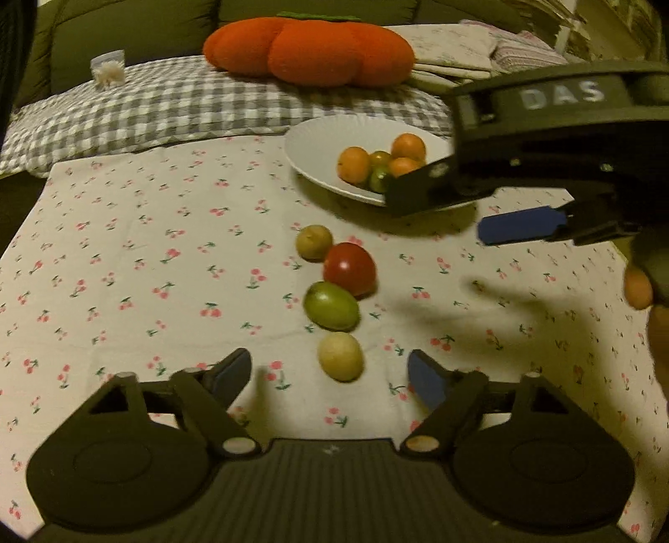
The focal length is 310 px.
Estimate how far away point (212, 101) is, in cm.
35.2
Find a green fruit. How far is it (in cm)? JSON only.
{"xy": [330, 306], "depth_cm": 18.7}
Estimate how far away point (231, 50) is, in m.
0.339
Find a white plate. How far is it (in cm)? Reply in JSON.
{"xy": [314, 144], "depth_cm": 32.3}
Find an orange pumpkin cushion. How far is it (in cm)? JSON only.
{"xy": [310, 53], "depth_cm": 33.1}
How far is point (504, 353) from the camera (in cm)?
19.6
